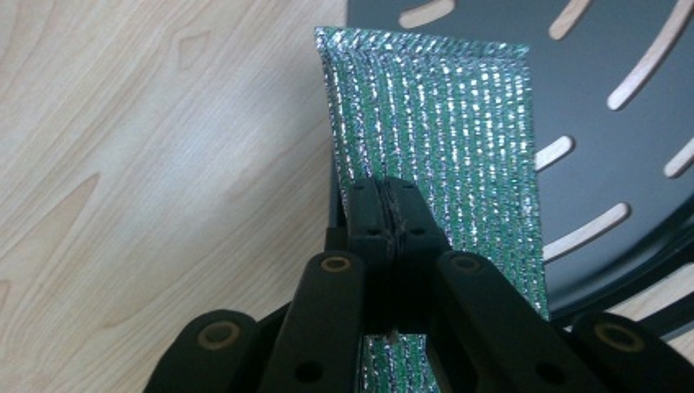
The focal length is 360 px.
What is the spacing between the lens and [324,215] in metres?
0.17

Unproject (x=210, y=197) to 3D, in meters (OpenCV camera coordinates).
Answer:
(-0.064, 0.000, 0.166)

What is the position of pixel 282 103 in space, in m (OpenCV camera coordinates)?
(-0.029, -0.042, 0.161)

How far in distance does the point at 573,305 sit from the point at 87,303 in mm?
234

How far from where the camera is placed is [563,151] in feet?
0.52

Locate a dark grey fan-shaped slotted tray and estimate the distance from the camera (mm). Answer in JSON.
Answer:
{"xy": [622, 105], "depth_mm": 155}

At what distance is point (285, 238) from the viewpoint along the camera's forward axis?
167 millimetres

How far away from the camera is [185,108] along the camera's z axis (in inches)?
6.40

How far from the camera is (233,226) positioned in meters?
0.17

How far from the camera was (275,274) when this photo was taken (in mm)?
169

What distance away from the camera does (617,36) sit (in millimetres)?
152

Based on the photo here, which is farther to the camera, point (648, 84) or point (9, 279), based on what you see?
point (9, 279)

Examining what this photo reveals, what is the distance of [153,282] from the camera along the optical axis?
17.2cm

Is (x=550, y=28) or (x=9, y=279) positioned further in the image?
(x=9, y=279)

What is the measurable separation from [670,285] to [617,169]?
6.1 cm

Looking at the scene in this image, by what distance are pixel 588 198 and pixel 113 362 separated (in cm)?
24.2

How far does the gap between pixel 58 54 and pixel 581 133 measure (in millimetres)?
240
